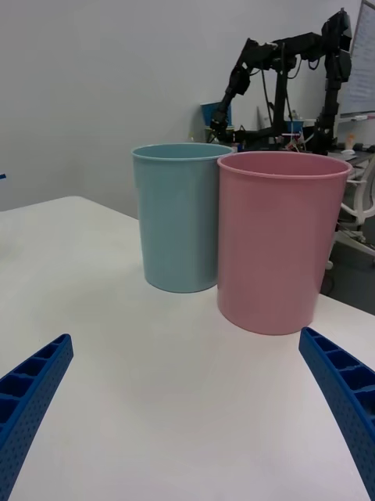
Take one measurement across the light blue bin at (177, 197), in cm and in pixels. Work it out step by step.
Actual size ~ 26.8 cm
Edges: (181, 143), (191, 291)
Apparent size = sqrt((191 - 181)**2 + (291 - 143)**2) = 148 px
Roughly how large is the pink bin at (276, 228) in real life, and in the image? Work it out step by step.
Actual size ~ 26.5 cm
Edges: (284, 152), (284, 333)
Apparent size = 333 - 152 = 181 px
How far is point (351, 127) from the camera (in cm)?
349.2
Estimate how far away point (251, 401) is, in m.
0.330
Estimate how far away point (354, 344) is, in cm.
40.7
